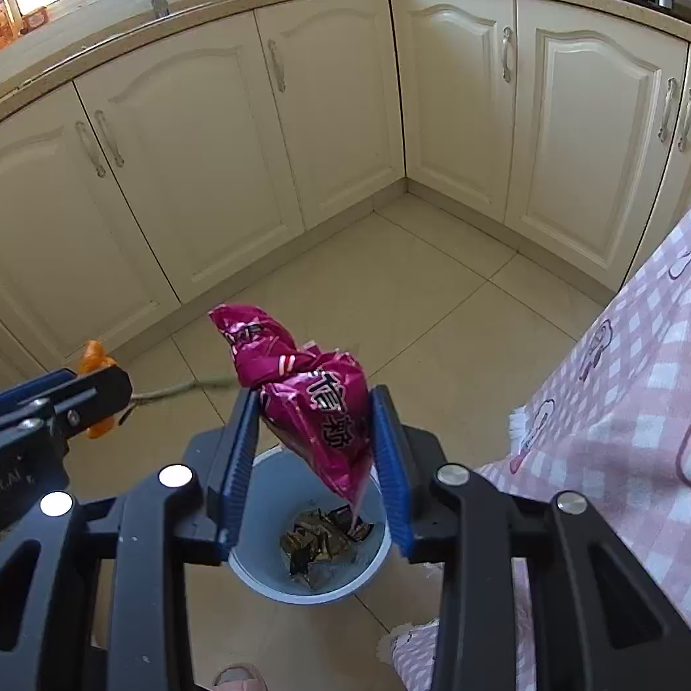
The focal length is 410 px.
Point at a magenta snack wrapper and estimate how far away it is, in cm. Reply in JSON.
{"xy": [315, 393], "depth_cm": 11.3}
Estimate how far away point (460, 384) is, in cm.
87.0
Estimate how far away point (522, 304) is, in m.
0.986
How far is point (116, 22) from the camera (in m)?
0.985
